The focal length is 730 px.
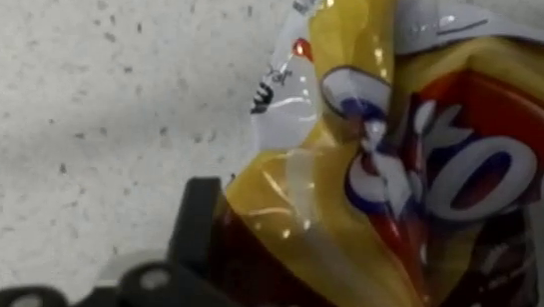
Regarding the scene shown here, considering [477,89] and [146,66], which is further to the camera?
[146,66]

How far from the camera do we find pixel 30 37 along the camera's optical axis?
195 millimetres

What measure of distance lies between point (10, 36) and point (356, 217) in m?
0.11

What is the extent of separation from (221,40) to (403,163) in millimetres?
72

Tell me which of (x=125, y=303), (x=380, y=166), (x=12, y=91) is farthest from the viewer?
(x=12, y=91)

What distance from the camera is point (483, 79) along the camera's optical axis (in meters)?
0.15

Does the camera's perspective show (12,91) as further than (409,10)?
Yes

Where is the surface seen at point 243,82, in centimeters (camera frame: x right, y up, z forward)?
(-0.8, 2.0, 20.3)

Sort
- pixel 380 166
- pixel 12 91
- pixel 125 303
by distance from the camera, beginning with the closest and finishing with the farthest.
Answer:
pixel 125 303, pixel 380 166, pixel 12 91

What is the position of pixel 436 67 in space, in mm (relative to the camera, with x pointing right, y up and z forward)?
(34, 18, 151)

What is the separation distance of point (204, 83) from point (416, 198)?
3.06 inches

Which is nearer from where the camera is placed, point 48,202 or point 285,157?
point 285,157

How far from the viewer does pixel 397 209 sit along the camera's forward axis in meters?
0.15

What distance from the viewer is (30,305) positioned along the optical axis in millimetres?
109

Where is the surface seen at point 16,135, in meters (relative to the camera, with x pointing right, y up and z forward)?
(-0.071, 0.005, 0.204)

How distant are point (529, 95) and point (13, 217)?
145 mm

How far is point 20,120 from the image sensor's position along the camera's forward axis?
0.20 metres

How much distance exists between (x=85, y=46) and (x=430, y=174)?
0.10 metres

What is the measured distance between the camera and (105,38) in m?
0.20

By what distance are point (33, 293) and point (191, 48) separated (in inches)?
4.01

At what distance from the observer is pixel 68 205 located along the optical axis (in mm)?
211

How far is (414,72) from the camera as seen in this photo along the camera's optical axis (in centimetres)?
15.2

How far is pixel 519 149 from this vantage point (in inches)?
6.18
